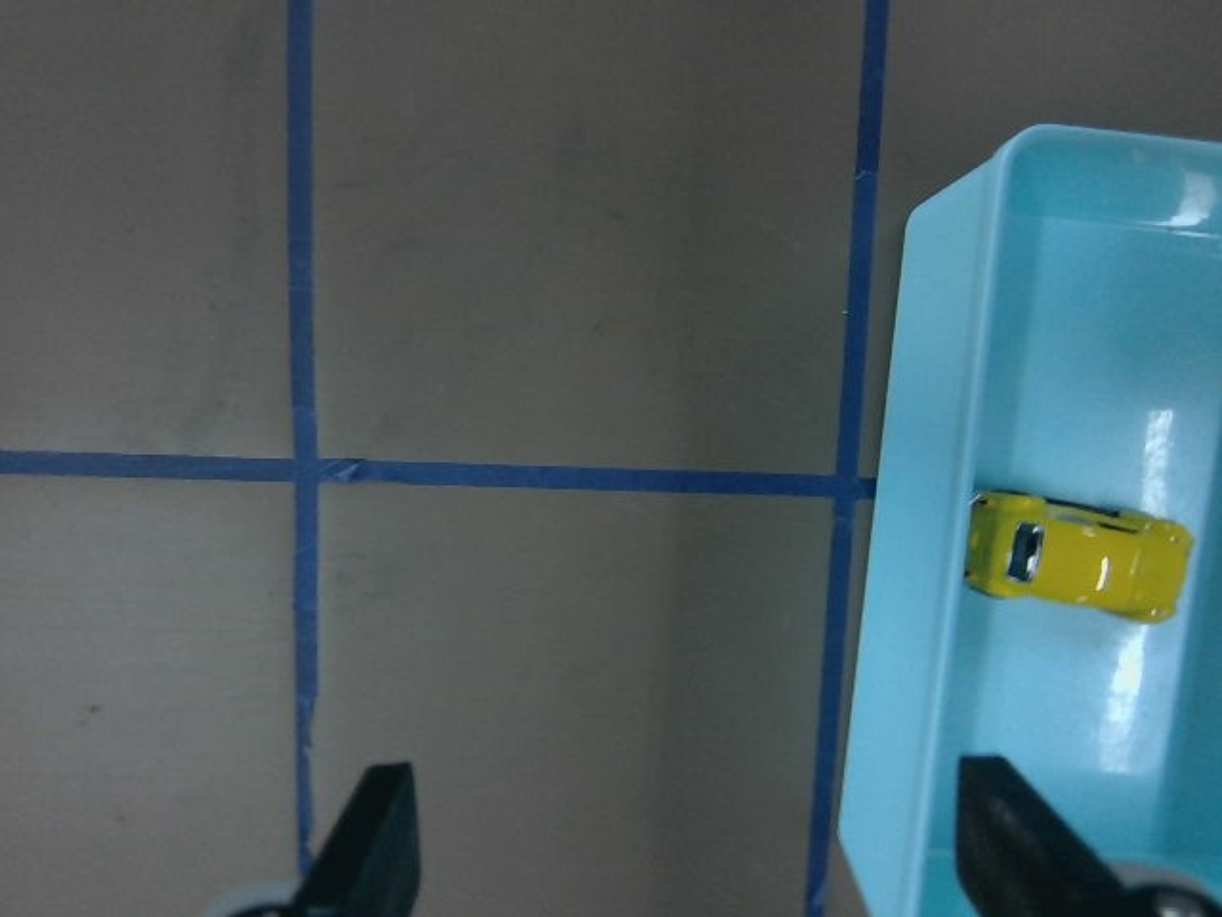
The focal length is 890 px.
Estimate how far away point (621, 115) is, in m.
0.372
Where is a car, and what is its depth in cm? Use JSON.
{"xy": [1117, 562], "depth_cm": 37.9}
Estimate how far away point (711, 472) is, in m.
0.398
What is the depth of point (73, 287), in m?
0.368
